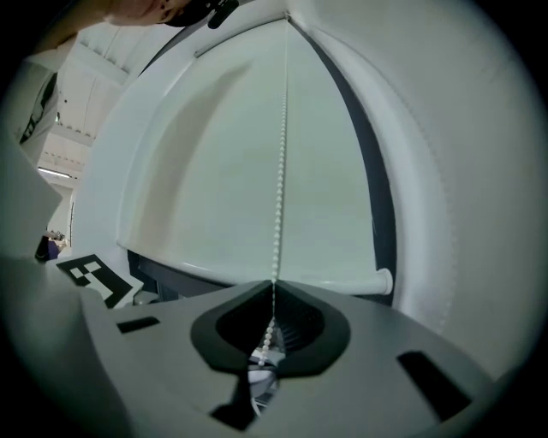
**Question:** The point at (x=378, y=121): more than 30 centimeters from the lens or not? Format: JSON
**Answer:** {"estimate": false}

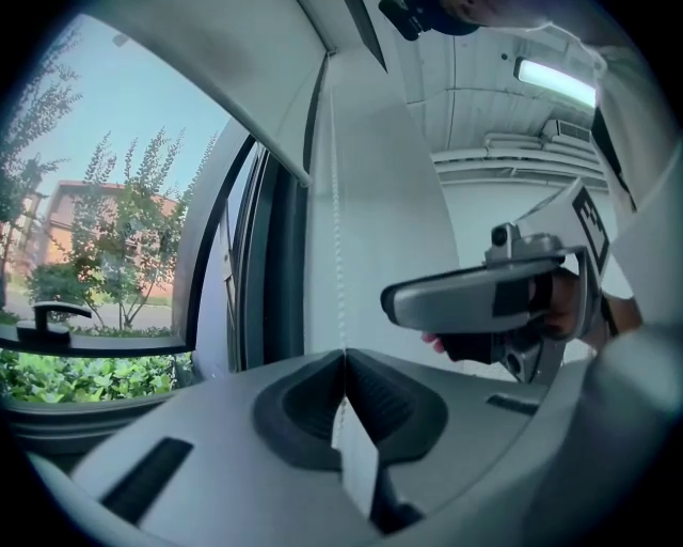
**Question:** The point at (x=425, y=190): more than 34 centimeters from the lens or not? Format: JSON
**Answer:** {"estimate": false}

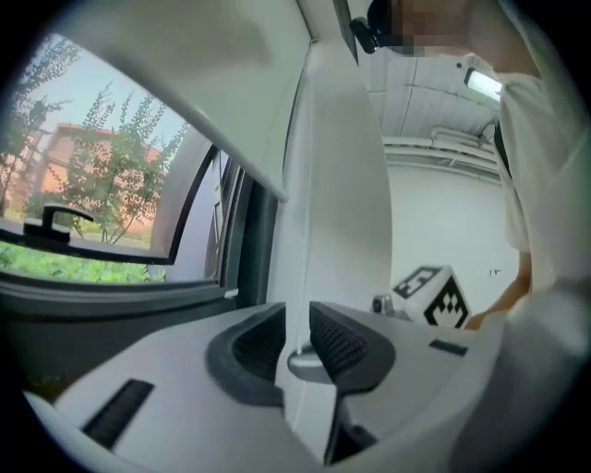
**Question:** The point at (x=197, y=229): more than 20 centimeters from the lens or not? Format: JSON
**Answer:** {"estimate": true}

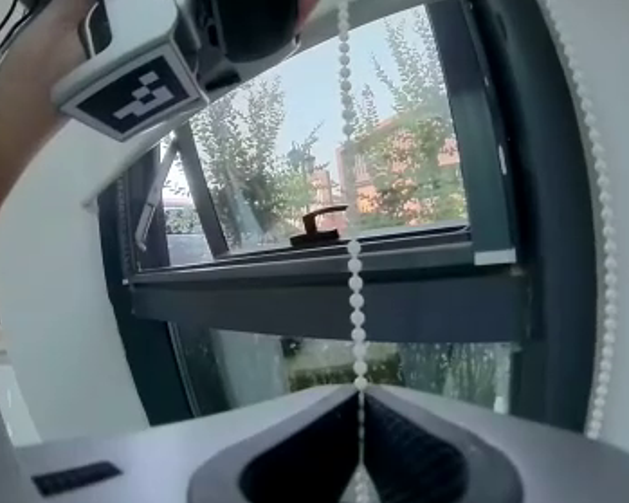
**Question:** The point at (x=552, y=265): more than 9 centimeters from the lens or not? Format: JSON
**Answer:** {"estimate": true}

